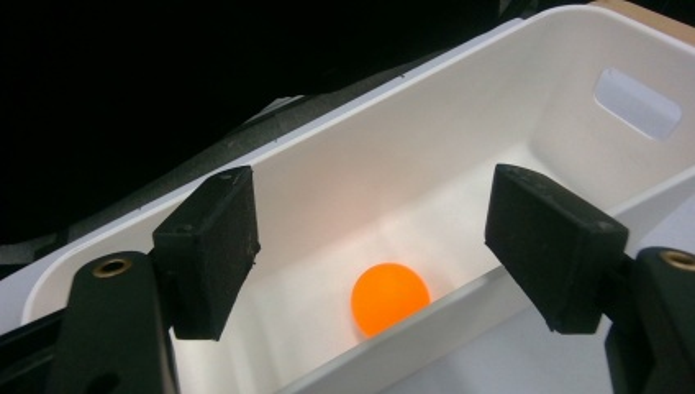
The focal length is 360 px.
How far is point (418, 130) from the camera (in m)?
0.19
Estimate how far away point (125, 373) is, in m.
0.05
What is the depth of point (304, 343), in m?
0.21
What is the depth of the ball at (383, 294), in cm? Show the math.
Physical span ≈ 4.3 cm
Edges: (352, 313), (416, 276)
Apparent span = √((416 − 352)² + (313 − 276)²) = 74 px
Depth = focal length × physical span / apparent span = 360 × 4.3 / 74 = 20.9 cm
